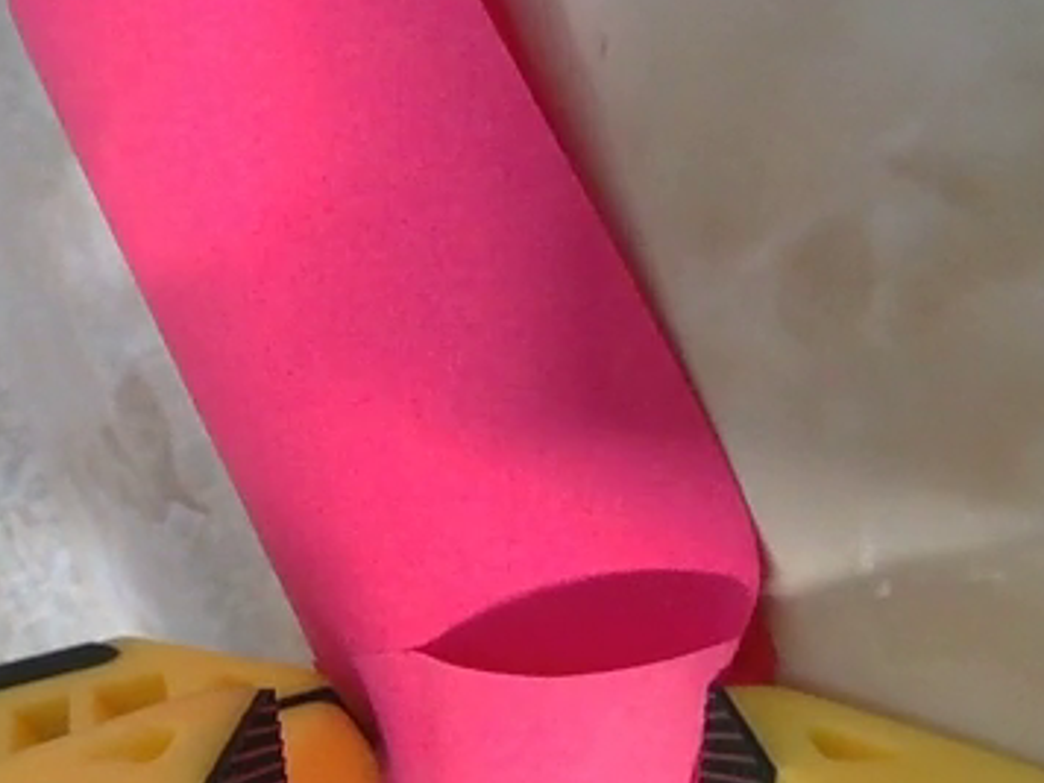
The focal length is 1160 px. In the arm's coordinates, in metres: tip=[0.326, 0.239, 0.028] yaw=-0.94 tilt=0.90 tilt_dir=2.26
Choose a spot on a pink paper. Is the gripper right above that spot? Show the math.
Pink paper: at (438, 382)
Spot straight below the gripper: (641, 646)
Offset right in the image ≈ -0.028 m
Offset up in the image ≈ 0.014 m
Image right, in the arm's axes = (cos(yaw), sin(yaw)) = (cos(-0.94), sin(-0.94)) = (0.590, -0.808)
Image up, in the arm's axes = (-sin(yaw), cos(yaw)) = (0.808, 0.590)
Move = offset right × image right + offset up × image up = -0.028 × (0.590, -0.808) + 0.014 × (0.808, 0.590) = (-0.005, 0.031) m
Target = tip + move = (0.326, 0.239) + (-0.005, 0.031) = (0.321, 0.270) m
Distance to move = √((-0.005)² + 0.031²) = 0.031 m
Lined up (within 0.02 m)? 0.031 ≥ 0.02, so no
